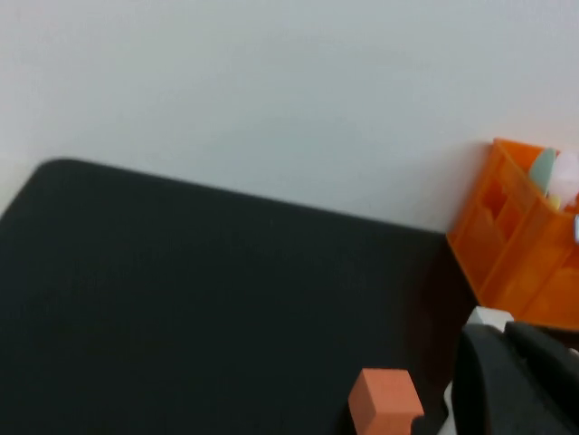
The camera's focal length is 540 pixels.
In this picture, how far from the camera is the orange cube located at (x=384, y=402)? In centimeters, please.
38.1 centimeters
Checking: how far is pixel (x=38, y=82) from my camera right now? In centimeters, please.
56.2 centimeters
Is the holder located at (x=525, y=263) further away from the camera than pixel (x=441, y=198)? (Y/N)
N
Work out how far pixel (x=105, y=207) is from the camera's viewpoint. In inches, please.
21.8 inches
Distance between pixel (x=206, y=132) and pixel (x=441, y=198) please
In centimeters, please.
28.3 centimeters
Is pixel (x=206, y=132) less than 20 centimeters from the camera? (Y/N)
N
